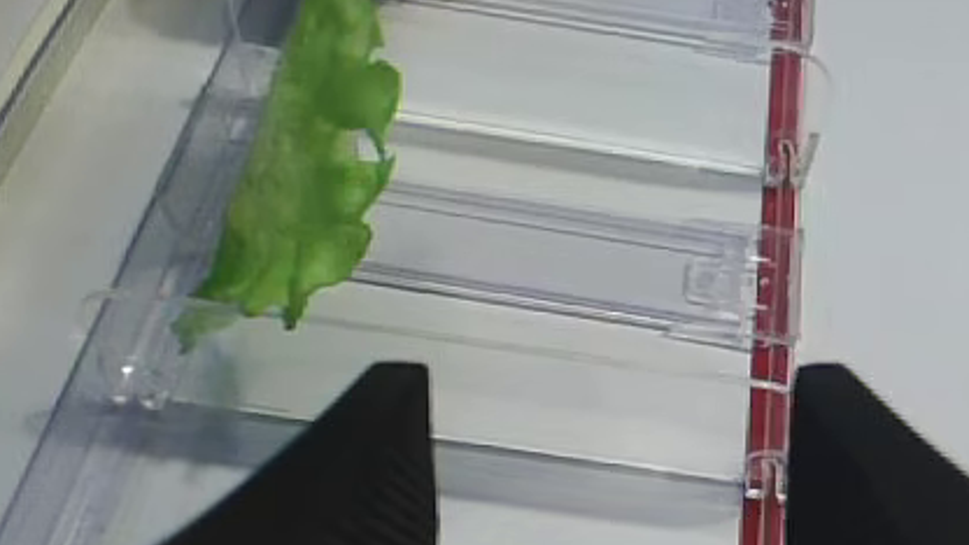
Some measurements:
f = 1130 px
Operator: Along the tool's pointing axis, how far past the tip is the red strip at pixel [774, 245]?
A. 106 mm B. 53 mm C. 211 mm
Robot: C. 211 mm
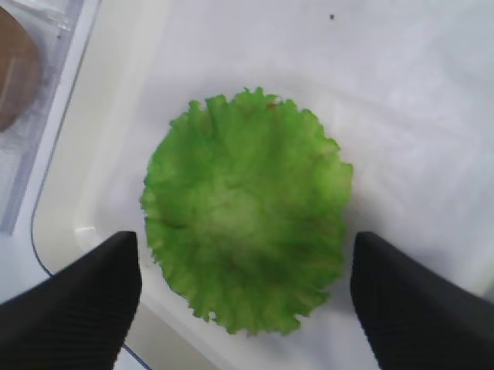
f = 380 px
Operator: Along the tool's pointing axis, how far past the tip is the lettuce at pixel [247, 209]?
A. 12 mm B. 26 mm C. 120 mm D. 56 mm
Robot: D. 56 mm
